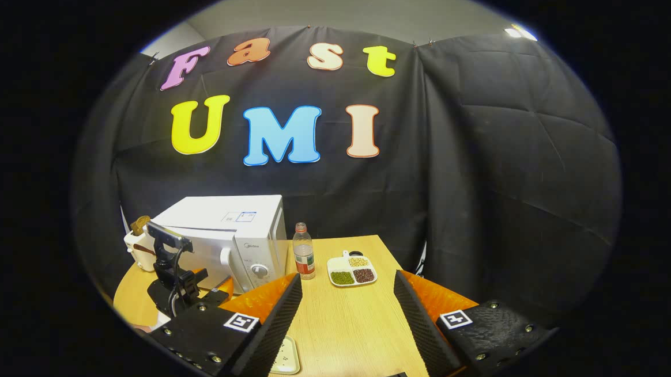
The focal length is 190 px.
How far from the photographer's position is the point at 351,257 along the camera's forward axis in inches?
24.23

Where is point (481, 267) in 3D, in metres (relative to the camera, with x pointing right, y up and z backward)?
(0.641, -0.384, -0.548)

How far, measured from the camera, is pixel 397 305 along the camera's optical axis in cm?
38.2

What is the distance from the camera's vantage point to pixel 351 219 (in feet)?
2.893

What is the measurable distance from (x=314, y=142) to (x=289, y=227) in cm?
45.5

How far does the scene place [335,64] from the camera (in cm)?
72.1

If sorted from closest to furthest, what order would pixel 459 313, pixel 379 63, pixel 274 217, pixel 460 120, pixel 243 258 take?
pixel 459 313, pixel 243 258, pixel 274 217, pixel 460 120, pixel 379 63

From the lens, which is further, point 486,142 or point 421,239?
point 421,239

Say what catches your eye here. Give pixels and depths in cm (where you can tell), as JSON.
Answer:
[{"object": "small tray", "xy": [286, 356]}, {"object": "bottle", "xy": [303, 252], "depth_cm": 48.4}, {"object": "oven", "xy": [229, 241], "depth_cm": 34.7}]

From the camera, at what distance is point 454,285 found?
2.106 ft

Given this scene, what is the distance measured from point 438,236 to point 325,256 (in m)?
0.533

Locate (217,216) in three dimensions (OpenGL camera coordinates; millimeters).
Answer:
(-337, -82, -439)

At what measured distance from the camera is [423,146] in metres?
0.818

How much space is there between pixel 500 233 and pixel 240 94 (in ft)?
4.260

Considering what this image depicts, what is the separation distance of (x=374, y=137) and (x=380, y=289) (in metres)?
0.722

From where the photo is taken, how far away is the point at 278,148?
2.498 feet

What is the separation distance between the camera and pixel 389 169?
2.841 ft

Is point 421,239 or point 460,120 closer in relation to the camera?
point 460,120
